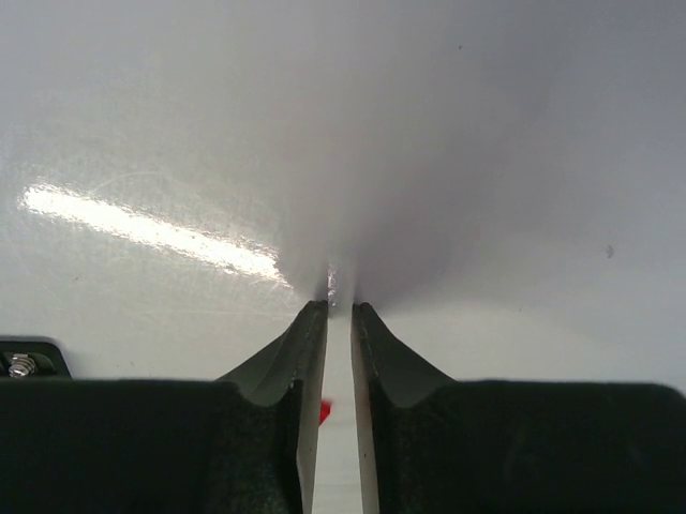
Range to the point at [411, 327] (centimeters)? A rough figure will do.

16

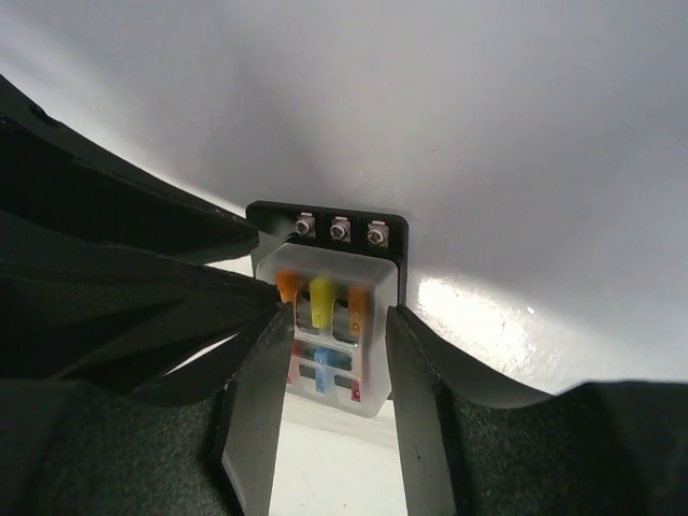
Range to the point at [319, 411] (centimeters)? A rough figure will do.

22

